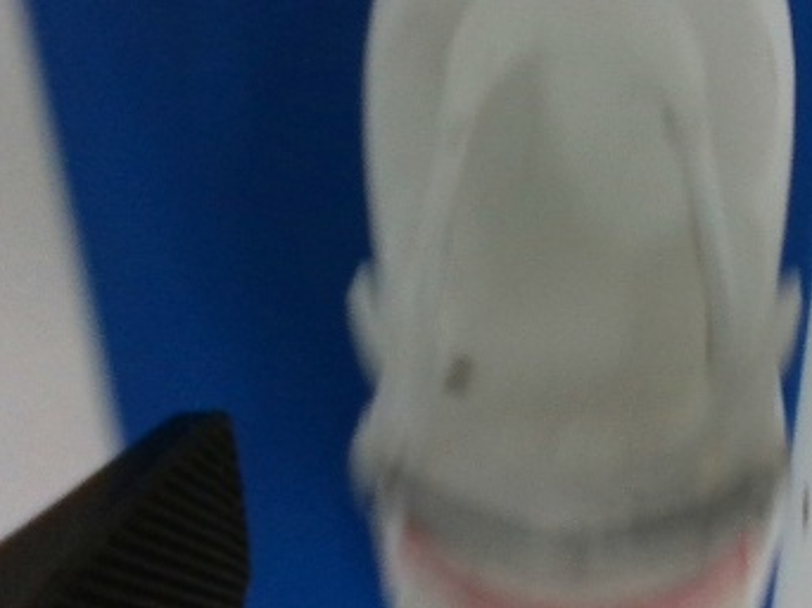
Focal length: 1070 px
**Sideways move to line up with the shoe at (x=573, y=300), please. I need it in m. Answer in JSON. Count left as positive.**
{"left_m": 0.002}

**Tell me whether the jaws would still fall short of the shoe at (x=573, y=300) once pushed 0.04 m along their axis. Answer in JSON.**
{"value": false}

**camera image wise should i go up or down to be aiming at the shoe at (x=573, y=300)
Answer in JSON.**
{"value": "up"}

